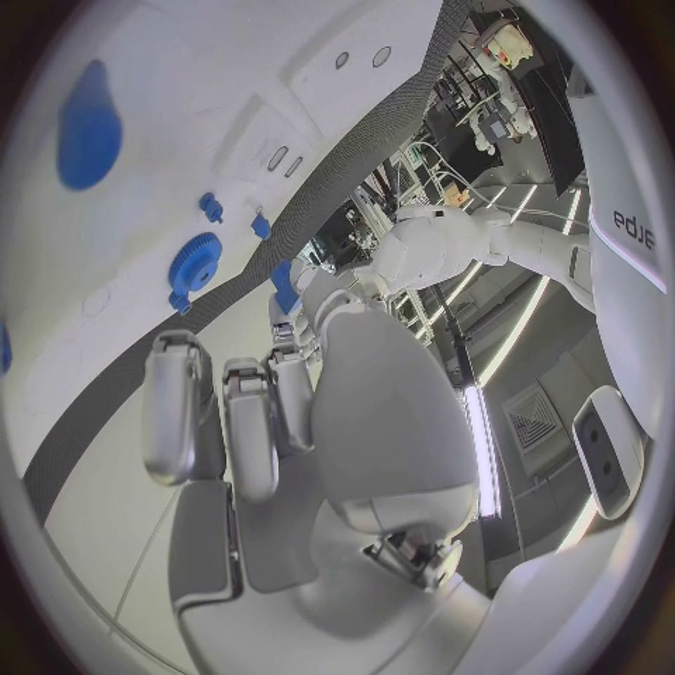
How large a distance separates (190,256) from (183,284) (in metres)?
0.03

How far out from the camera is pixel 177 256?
0.433 feet

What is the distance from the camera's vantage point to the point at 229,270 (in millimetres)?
268

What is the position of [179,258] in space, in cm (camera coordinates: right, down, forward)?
(-13.7, -5.7, 13.3)

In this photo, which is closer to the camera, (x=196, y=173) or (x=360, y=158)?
(x=196, y=173)

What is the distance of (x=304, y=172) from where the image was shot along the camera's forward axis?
0.21 metres

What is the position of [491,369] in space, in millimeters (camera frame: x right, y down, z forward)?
(1541, 246, 1429)

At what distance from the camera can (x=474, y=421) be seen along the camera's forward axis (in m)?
0.50

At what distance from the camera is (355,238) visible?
161.6 cm

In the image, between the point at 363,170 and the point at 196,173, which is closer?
the point at 196,173

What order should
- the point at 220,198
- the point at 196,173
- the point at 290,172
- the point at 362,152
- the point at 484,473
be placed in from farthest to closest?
the point at 484,473 → the point at 362,152 → the point at 290,172 → the point at 220,198 → the point at 196,173

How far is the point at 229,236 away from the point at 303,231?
12.14 inches

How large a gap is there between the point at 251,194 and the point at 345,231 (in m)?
1.62

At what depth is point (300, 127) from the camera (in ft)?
0.41

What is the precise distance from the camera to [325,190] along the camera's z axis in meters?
0.35

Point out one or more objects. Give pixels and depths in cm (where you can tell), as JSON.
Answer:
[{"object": "blue cylinder", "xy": [89, 125]}, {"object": "gear", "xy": [194, 262], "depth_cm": 14.7}, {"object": "board", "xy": [169, 85]}, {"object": "blue block", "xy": [287, 286]}]

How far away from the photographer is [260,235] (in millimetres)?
221

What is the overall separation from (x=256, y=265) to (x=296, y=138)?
26.9 cm
